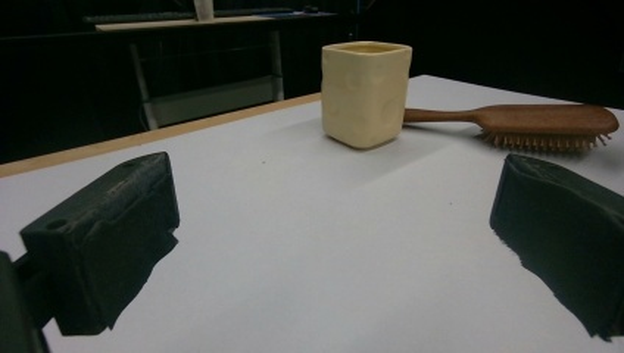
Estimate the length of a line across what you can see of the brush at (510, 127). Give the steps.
Actual span ~ 5.2 cm
Opposite edges: (510, 105), (510, 147)
Span in pixels = 147 - 105 = 42 px
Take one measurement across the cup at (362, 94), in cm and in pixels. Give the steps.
Actual span ~ 9.8 cm
Opposite edges: (321, 93), (405, 96)
Span in pixels = sqrt((405 - 321)**2 + (96 - 93)**2) = 84 px
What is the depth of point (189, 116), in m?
1.74
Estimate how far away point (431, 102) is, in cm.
53.8
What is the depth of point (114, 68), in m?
1.44
